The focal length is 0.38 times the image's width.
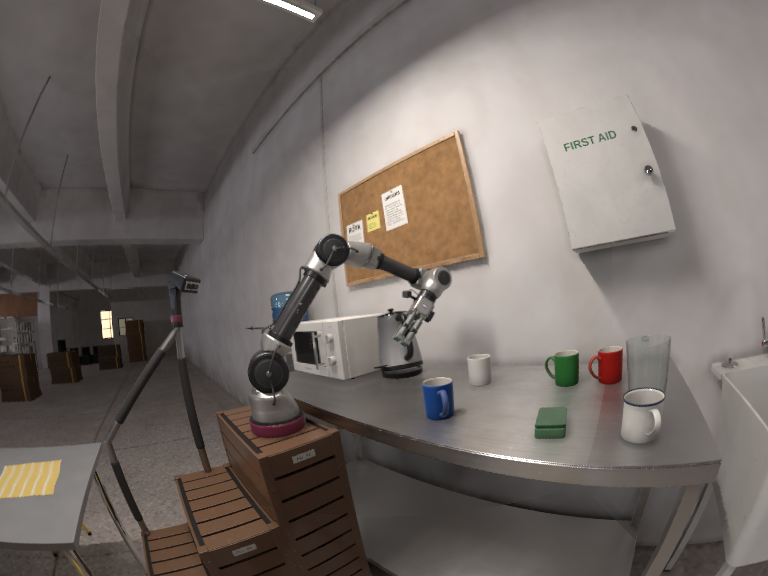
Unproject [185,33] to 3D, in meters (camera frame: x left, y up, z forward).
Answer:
(2.011, 2.578, 1.627)

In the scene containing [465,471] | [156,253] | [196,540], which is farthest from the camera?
[156,253]

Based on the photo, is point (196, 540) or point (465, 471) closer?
point (196, 540)

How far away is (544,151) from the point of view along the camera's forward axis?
921mm

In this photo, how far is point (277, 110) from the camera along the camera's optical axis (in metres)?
2.604

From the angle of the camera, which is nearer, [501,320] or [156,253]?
[501,320]

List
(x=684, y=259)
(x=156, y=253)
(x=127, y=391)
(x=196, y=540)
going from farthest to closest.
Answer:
(x=156, y=253) → (x=127, y=391) → (x=684, y=259) → (x=196, y=540)

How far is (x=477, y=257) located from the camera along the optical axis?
1142mm

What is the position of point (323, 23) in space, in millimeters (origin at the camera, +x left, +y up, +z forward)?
(608, 2657, 2023)

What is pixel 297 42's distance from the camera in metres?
2.268

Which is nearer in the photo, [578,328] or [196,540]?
[196,540]

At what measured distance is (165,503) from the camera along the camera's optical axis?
118.7 centimetres

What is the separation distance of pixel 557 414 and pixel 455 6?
6.438 ft

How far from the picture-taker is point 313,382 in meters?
1.231

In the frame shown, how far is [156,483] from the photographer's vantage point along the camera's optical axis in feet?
4.571

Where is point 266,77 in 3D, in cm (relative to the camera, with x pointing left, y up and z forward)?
(143.9, 257.7, 270.8)

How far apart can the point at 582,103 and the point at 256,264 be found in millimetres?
3039

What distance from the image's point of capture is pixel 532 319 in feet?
3.310

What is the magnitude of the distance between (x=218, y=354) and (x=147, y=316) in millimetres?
8748

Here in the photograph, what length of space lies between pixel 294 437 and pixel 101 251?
38.091 ft

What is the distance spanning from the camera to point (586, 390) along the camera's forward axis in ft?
2.063

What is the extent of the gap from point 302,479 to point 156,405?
451.7 cm

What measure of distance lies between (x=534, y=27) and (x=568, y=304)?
125.3cm
